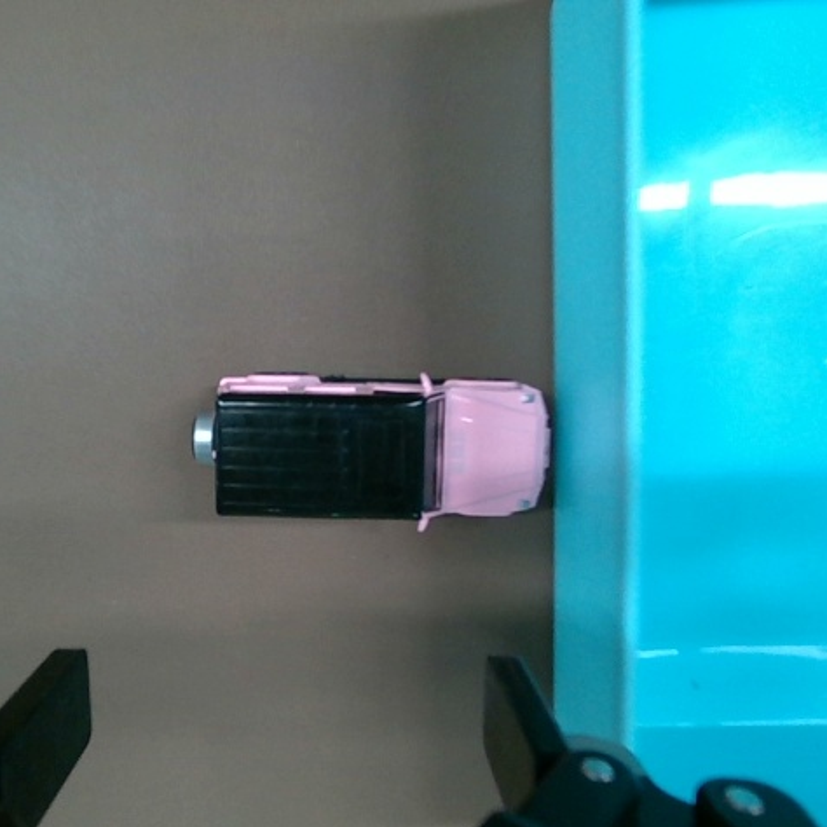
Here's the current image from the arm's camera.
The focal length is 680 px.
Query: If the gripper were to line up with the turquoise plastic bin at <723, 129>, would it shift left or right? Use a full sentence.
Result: Relative to the end effector, the turquoise plastic bin at <723, 129> falls on the right.
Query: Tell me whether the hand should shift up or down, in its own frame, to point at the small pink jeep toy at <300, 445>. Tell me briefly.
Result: Go up.
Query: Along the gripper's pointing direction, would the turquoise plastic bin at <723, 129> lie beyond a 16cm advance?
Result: no
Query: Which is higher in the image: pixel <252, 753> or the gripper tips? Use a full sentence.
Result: In the image, the gripper tips appear higher than pixel <252, 753>.
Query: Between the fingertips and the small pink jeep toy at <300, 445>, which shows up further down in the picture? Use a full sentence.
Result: The fingertips are further down in the picture.
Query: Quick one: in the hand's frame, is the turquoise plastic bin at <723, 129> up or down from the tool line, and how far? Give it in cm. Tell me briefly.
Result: Move 16.0cm up.
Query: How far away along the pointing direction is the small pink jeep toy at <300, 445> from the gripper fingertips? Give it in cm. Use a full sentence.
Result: Ignoring sideways offset, the small pink jeep toy at <300, 445> is ahead of the fingertips along the approach axis by 6.9cm.
